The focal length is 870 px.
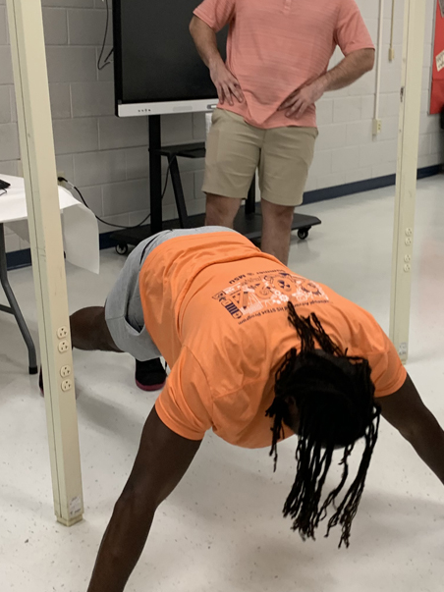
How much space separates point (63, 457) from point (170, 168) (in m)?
2.84

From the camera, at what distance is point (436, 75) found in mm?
7290

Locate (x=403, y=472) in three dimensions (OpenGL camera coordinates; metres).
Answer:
(0.51, -0.49, -2.41)

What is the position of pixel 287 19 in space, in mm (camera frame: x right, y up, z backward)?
(242, 1023, -3164)

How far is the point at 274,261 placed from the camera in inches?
74.1

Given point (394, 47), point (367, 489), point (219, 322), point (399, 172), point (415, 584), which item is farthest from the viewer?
point (394, 47)

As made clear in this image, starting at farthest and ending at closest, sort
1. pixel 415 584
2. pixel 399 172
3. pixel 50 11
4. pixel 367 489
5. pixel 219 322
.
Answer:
pixel 50 11 → pixel 399 172 → pixel 367 489 → pixel 415 584 → pixel 219 322

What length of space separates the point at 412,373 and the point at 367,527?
42.5 inches

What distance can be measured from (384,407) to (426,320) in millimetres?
1969

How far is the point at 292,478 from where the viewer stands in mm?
2413

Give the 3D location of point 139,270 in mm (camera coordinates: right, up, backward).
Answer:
(-200, 63, -2132)

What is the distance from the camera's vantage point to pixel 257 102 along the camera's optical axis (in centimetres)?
322

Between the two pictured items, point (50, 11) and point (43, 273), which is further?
point (50, 11)

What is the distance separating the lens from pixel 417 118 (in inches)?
110

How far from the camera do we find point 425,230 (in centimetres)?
540

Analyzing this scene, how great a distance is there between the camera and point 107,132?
15.8 ft

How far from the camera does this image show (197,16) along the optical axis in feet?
10.7

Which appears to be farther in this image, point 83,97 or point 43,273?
point 83,97

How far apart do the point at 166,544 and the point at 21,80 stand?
113cm

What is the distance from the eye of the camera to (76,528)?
7.17 ft

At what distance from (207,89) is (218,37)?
0.36m

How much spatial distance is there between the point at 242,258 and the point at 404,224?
122 cm

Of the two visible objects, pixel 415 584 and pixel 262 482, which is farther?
pixel 262 482
